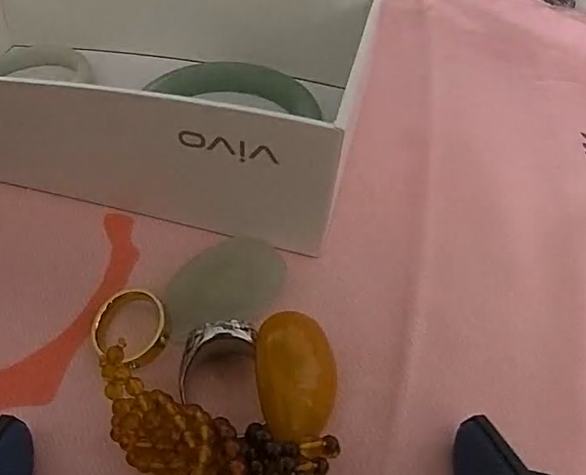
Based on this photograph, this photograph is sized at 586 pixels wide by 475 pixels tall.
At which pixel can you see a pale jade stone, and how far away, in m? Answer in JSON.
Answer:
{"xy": [225, 280], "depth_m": 0.138}

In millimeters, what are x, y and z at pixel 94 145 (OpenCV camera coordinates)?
(-56, -27, 135)

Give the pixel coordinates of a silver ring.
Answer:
(217, 358)

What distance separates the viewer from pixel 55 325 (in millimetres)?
125

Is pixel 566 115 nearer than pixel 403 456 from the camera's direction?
No

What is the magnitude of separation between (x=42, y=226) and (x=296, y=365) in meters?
0.096

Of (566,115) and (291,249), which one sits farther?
(566,115)

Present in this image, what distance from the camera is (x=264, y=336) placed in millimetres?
111

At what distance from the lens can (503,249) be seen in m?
0.155

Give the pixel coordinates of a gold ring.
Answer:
(131, 325)

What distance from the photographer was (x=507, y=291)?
144 millimetres

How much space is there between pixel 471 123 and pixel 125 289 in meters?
0.152

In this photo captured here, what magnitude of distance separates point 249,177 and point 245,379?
0.052m

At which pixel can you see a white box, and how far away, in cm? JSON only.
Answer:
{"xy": [114, 133], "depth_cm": 13.0}

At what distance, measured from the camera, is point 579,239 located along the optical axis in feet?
0.532

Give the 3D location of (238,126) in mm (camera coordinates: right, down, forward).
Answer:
(-13, -27, 119)

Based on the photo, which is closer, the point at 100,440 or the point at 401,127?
the point at 100,440

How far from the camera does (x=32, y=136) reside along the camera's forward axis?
138mm

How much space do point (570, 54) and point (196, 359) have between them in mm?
285

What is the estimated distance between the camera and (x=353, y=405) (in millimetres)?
118

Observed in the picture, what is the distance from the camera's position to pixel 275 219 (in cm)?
14.0
